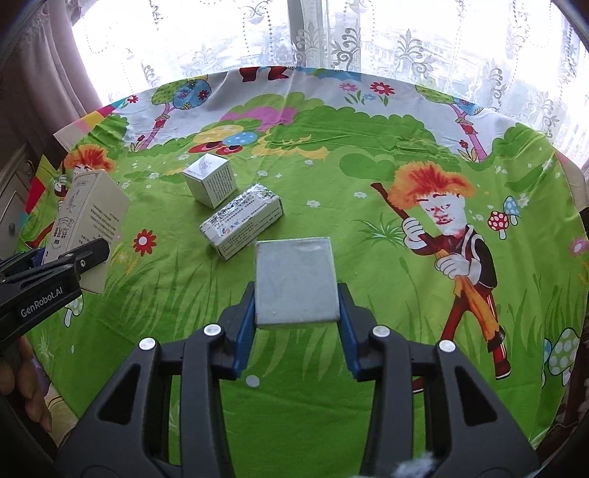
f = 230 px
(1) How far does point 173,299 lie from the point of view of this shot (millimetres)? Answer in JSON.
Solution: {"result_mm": 175}
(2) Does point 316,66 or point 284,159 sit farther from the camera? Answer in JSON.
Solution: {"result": "point 316,66"}
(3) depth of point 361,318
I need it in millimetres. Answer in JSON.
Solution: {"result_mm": 84}
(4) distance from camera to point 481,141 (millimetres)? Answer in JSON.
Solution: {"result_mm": 259}
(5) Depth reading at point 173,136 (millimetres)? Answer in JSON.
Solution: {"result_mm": 355}
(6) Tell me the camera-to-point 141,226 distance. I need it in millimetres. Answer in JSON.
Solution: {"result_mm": 229}
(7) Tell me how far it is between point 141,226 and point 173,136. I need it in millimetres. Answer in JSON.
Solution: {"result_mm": 216}
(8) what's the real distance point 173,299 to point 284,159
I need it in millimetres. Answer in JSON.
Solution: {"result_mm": 205}
